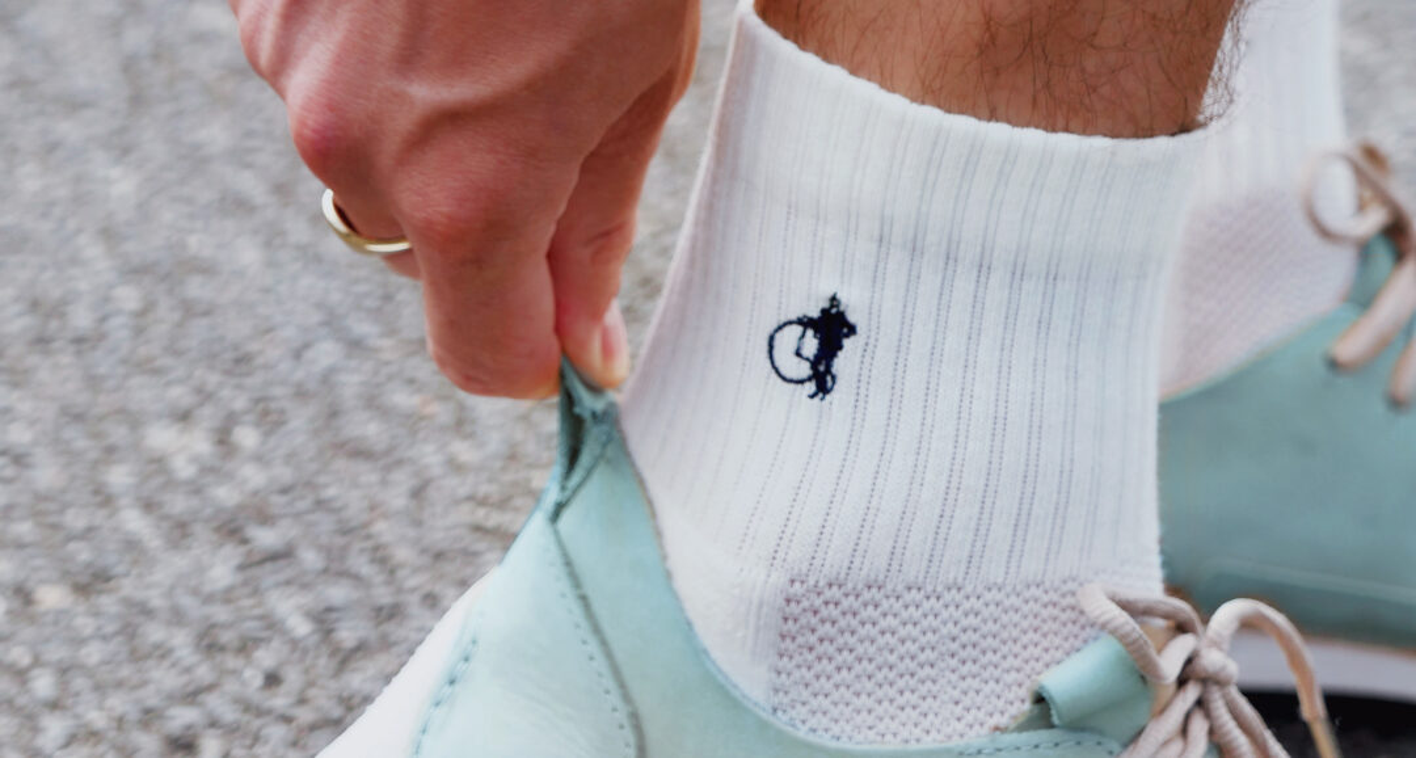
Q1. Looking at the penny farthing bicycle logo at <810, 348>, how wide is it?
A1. roughly 17 mm

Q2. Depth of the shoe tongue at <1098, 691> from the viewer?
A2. roughly 393 mm

